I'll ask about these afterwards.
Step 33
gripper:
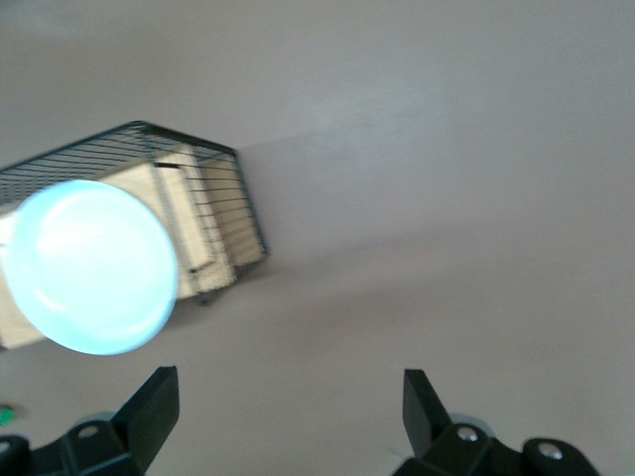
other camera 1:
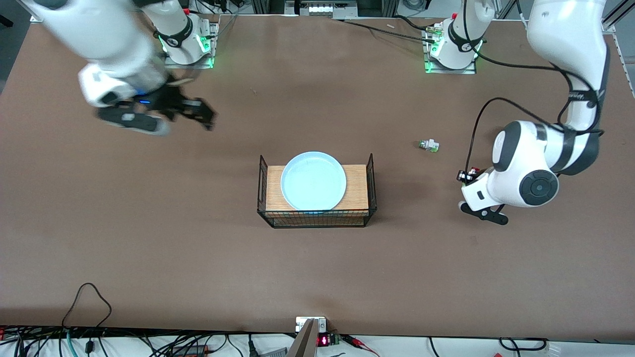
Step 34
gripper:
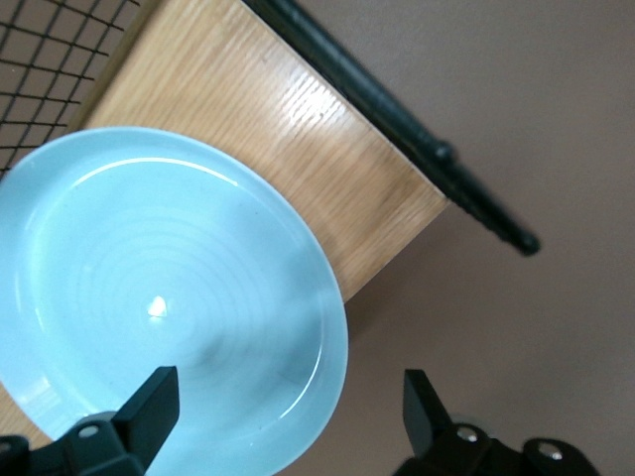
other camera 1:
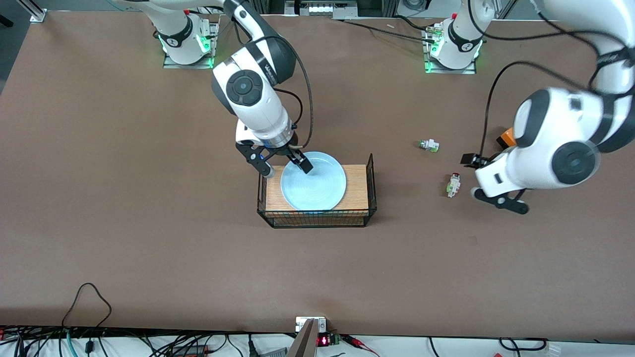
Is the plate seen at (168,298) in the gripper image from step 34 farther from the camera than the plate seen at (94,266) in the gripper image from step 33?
no
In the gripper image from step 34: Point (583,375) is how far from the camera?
34.3 centimetres
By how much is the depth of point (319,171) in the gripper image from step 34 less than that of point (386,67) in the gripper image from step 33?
34.4 centimetres
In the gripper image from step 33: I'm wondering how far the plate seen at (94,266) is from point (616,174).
63.9 centimetres
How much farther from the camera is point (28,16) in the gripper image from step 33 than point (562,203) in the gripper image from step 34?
23.0 centimetres
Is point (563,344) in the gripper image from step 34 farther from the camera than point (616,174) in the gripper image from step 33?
no
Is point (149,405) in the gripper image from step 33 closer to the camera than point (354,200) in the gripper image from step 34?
yes
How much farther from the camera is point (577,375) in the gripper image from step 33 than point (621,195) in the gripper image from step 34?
24.4 centimetres
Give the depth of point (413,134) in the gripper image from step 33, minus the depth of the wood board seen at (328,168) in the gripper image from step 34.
35.4 centimetres
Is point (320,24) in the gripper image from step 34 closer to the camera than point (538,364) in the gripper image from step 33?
yes
